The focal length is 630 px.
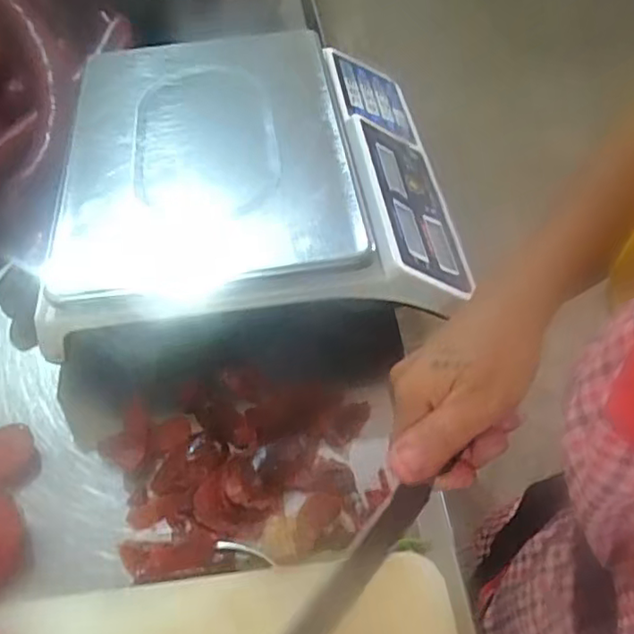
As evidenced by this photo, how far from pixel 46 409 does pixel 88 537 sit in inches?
4.41

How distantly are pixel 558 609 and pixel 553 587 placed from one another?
12 millimetres

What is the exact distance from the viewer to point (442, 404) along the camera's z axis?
0.974 ft

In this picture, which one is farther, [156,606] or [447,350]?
[156,606]

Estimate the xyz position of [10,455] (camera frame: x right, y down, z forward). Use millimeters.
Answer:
(-218, 99, 443)

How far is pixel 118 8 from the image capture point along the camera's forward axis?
74.7cm

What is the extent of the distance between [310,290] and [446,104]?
122.1cm

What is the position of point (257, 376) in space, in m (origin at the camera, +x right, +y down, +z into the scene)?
(-0.047, 0.048, 0.501)

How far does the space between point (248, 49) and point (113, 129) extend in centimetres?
16.7

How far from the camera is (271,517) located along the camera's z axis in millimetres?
414

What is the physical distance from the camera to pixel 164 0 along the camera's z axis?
0.74 m

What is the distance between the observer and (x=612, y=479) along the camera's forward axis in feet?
0.76

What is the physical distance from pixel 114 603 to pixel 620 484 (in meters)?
0.29

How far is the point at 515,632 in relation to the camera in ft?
1.17

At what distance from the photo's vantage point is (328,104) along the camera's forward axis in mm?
552

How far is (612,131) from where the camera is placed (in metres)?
0.38

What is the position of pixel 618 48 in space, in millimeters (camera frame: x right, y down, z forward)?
(722, -642, 1508)

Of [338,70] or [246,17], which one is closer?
[338,70]

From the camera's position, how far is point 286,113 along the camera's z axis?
1.735ft

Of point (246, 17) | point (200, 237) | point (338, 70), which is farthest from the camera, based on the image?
point (246, 17)

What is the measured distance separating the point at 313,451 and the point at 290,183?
0.667 feet

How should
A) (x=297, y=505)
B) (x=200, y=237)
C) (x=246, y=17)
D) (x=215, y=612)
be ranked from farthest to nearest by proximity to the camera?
(x=246, y=17) > (x=200, y=237) > (x=297, y=505) > (x=215, y=612)

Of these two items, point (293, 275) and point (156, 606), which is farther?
point (293, 275)
